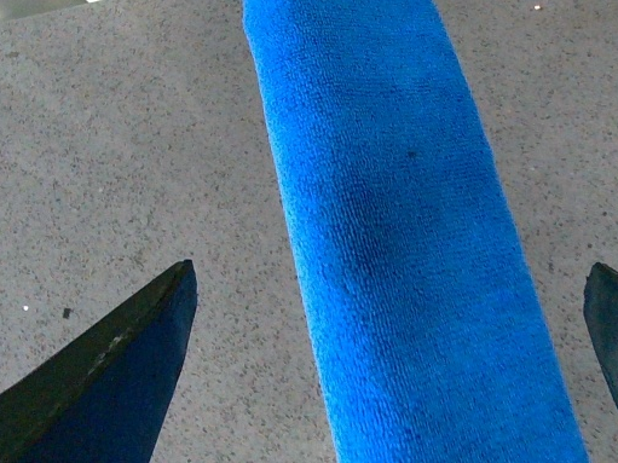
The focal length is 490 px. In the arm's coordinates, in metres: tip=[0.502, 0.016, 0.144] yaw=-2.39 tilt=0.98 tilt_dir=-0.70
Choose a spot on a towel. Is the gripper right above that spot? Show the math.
Towel: at (435, 359)
Spot straight below the gripper: (399, 336)
Error right in the image ≈ 0.013 m
Error up in the image ≈ -0.008 m
Image right, in the arm's axes = (cos(yaw), sin(yaw)) = (cos(-2.39), sin(-2.39)) = (-0.731, -0.683)
Image up, in the arm's axes = (-sin(yaw), cos(yaw)) = (0.683, -0.731)
Move = error right × image right + error up × image up = 0.013 × (-0.731, -0.683) + (-0.008) × (0.683, -0.731) = (-0.015, -0.003) m
Target = tip + move = (0.502, 0.016) + (-0.015, -0.003) = (0.487, 0.013) m
Length of the move = √((-0.015)² + (-0.003)²) = 0.015 m
Lined up (within 0.02 m)? 0.015 < 0.02, so yes
